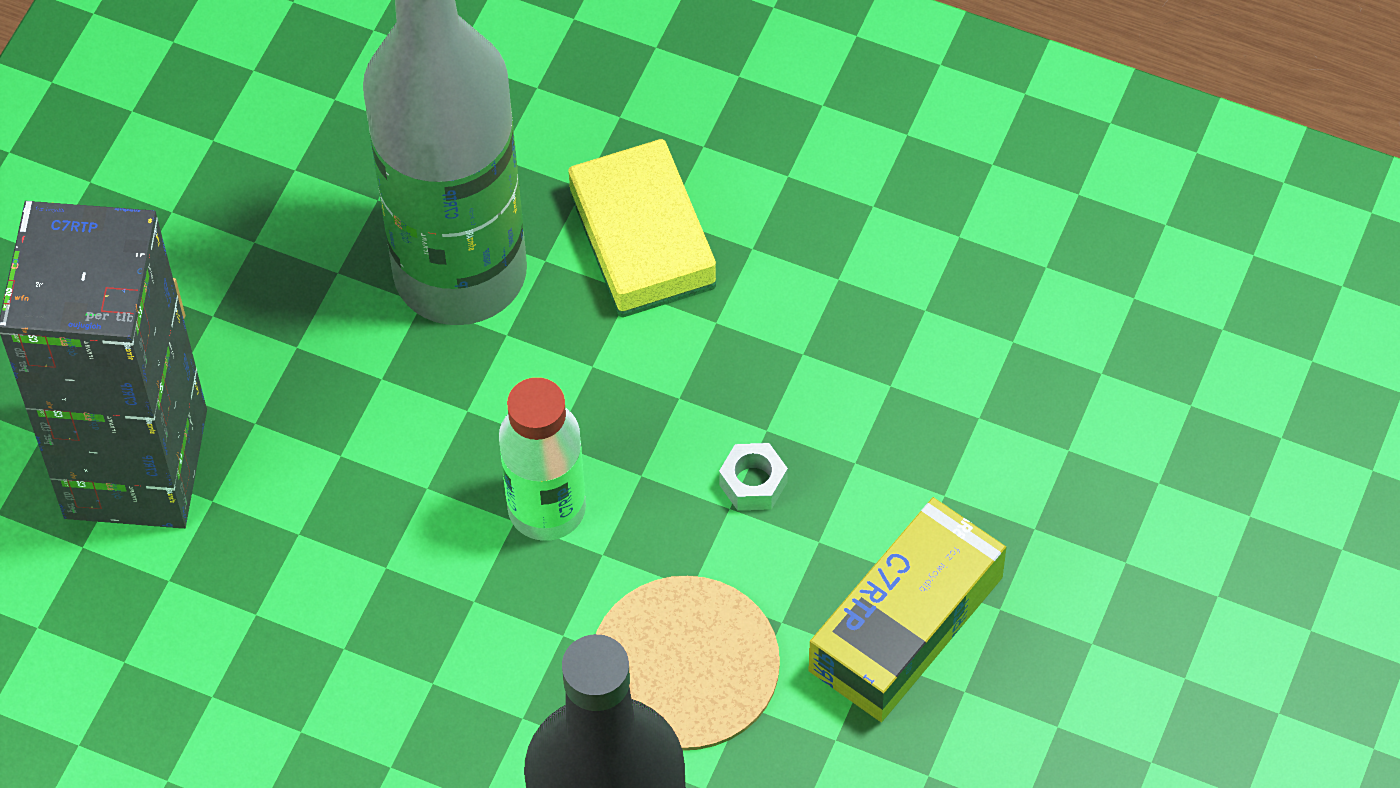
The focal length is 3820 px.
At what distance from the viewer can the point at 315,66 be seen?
7.296ft

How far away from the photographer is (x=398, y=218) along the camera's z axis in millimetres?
2058

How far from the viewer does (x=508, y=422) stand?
6.551ft

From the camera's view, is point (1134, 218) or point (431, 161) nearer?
point (431, 161)

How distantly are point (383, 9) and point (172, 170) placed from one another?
0.527 feet

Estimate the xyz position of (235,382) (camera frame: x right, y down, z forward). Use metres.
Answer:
(-0.258, -0.006, 2.122)

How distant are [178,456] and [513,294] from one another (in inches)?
8.64

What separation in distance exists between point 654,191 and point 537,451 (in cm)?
21.8

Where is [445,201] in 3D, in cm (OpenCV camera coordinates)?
(-13.5, -10.2, 202.4)

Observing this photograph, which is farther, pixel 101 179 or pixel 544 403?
pixel 101 179

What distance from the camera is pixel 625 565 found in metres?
2.064

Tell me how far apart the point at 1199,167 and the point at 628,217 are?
330 mm

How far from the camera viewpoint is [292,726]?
202.0 centimetres

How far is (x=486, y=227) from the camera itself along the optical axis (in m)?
2.060

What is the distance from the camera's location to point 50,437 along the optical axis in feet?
6.555

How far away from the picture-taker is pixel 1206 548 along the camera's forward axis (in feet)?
6.772
